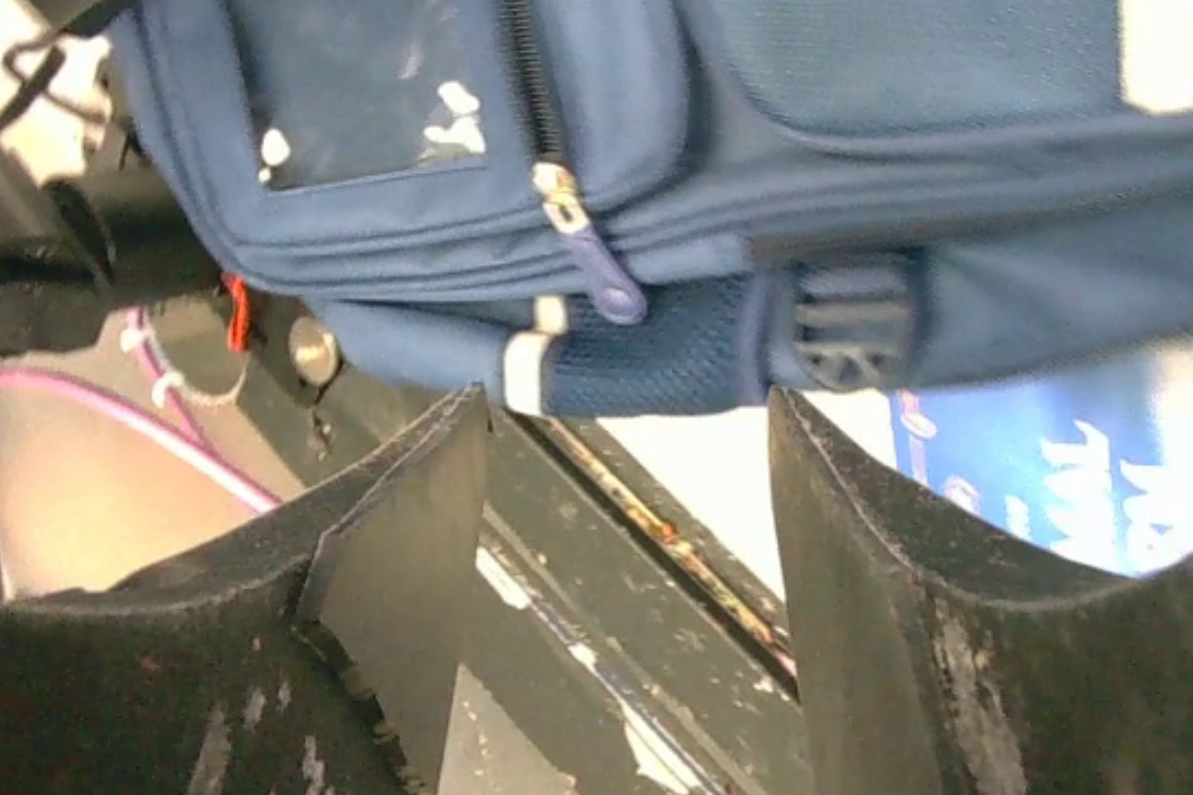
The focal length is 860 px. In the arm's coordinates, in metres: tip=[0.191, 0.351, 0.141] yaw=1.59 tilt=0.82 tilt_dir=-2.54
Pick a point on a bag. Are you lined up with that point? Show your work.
Bag: at (622, 86)
Where the gripper would land if lowered vertically: (800, 314)
Gap right in the picture: about -0.046 m
Gap up in the picture: about 0.056 m
Picture right, in the arm's axes = (cos(yaw), sin(yaw)) = (cos(1.59), sin(1.59)) = (-0.019, 1.000)
Picture up, in the arm's axes = (-sin(yaw), cos(yaw)) = (-1.000, -0.019)
Move = gap right * picture right + gap up * picture up = -0.046 * (-0.019, 1.000) + 0.056 * (-1.000, -0.019) = (-0.055, -0.047) m
New position = tip + move = (0.191, 0.351) + (-0.055, -0.047) = (0.136, 0.304) m
Length of the move = sqrt((-0.055)^2 + (-0.047)^2) = 0.072 m
Lined up (within 0.02 m)? 0.072 >= 0.02, so no
